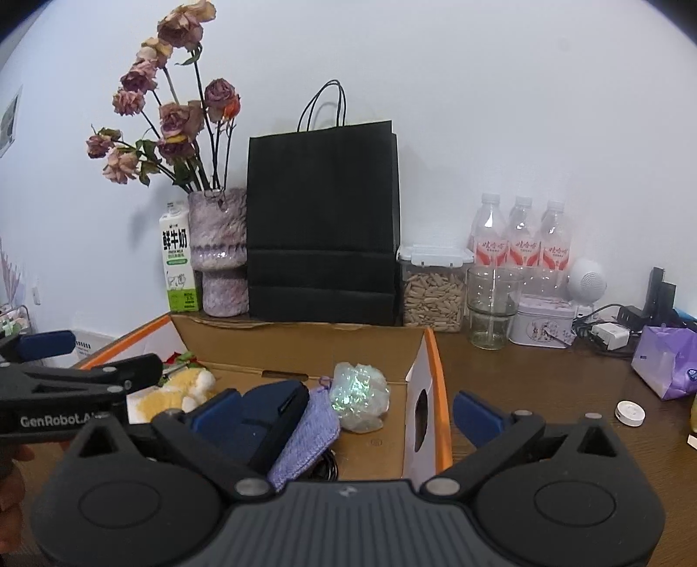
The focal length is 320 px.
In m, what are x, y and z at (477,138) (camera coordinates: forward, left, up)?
(0.489, -0.230, 0.315)

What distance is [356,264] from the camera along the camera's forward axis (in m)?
0.501

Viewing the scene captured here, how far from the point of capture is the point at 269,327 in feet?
1.210

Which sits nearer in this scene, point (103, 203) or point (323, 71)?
point (323, 71)

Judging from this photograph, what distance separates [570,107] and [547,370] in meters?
0.492

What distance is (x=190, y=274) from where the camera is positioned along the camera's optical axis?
24.08 inches

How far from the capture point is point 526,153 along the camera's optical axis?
1.550ft

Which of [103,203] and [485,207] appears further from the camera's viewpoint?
[103,203]

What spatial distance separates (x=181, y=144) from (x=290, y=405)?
0.445 meters

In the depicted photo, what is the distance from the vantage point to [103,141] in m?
0.448

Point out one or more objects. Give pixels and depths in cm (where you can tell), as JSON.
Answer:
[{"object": "seed jar", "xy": [431, 292], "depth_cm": 49.1}, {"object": "purple pack", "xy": [667, 366]}, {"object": "dark blue case", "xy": [270, 418], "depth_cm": 23.5}, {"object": "box", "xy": [436, 370], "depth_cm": 24.9}, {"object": "purple knitted pouch", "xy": [309, 432]}, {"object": "iridescent bag", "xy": [360, 403], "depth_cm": 26.6}]

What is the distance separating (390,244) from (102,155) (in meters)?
0.633

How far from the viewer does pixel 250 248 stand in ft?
1.773

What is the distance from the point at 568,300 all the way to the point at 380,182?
396 mm

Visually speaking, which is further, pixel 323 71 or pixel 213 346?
pixel 323 71

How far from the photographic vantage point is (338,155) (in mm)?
457

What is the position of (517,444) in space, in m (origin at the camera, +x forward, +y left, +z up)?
(0.070, -0.043, -0.033)

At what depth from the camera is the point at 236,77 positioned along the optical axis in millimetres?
538
